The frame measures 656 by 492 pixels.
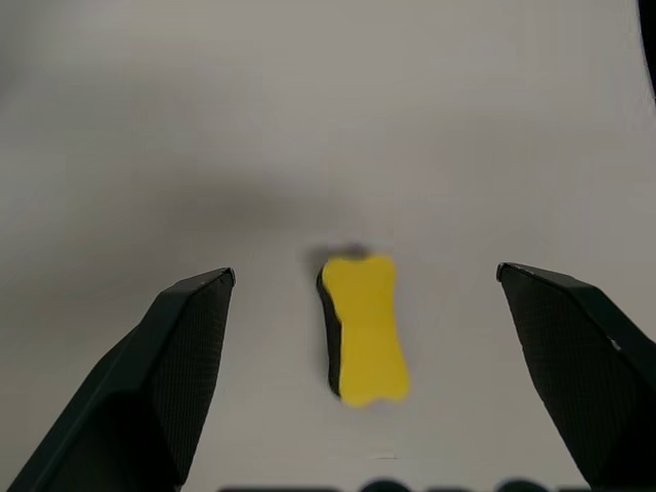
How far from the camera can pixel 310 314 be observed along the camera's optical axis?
0.196 m

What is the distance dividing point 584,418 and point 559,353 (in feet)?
0.039

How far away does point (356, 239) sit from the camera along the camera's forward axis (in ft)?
0.696

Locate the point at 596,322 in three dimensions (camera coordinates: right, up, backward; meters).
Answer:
(0.046, -0.013, -0.068)

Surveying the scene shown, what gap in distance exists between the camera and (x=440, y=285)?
0.699ft

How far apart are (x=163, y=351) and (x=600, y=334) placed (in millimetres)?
71

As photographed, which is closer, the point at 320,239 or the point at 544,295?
the point at 544,295

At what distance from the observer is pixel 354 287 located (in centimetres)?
19.3

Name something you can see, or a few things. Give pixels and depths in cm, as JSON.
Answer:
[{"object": "eraser", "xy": [365, 329], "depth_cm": 18.8}]

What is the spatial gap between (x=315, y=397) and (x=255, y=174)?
11.3 centimetres

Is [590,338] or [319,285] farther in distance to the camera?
[319,285]

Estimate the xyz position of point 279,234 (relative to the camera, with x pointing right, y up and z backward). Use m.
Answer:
(-0.022, 0.006, -0.204)

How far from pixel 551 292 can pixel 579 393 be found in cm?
1.9

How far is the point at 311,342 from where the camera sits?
19.2 centimetres

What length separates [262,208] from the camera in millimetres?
206

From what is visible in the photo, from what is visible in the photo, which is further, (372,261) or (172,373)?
(372,261)

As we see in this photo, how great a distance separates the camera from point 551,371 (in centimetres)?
7.9

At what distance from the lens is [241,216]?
0.202m
